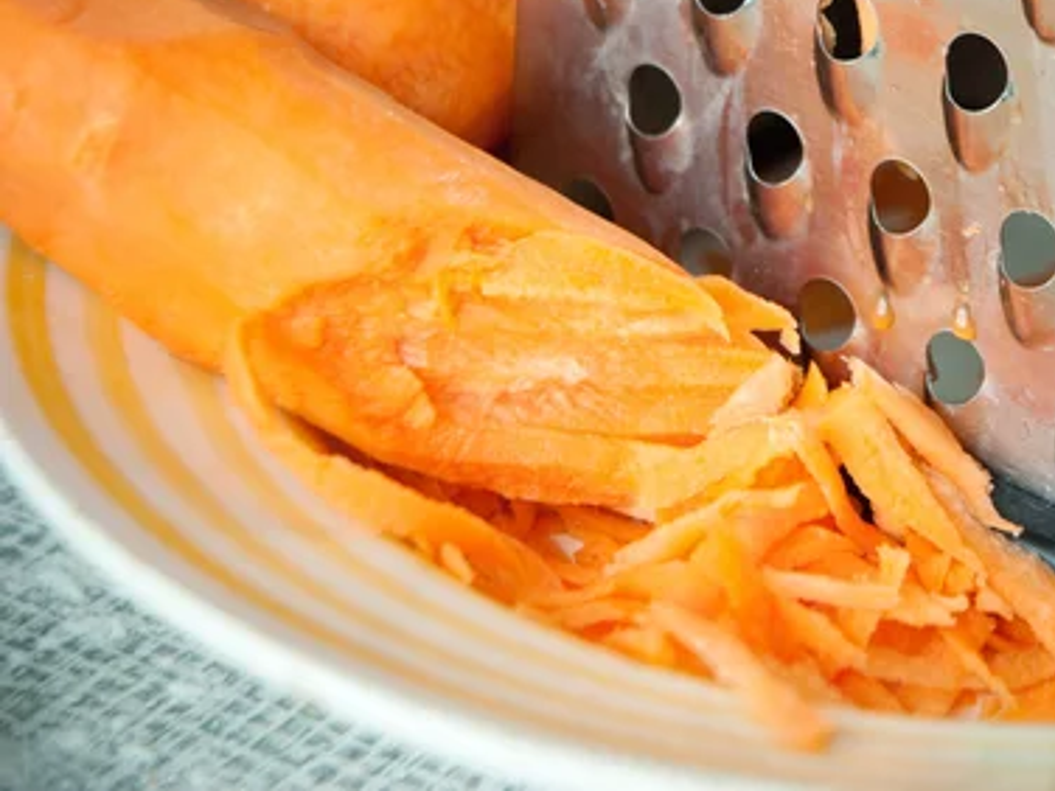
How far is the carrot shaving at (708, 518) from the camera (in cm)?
47.0
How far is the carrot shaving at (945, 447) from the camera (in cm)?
48.7
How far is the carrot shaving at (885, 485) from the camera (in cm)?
48.1
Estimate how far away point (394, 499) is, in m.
0.47
